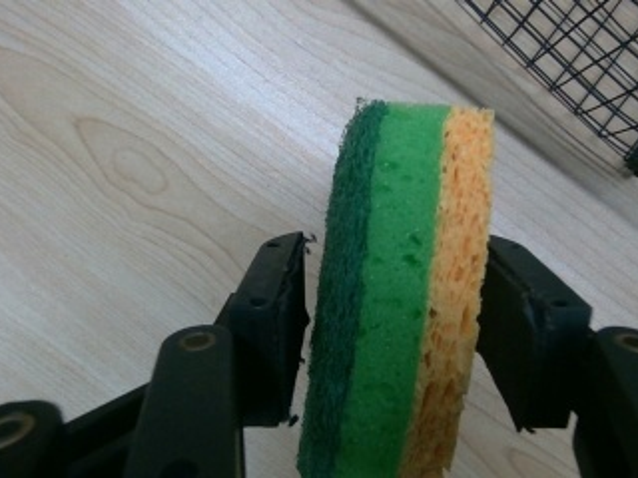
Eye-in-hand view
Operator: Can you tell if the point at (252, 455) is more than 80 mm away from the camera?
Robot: Yes
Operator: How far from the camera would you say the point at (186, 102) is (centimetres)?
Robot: 17.6 cm
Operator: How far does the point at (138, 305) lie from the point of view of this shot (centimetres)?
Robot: 17.7 cm
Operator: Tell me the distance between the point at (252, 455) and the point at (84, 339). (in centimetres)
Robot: 8.1 cm
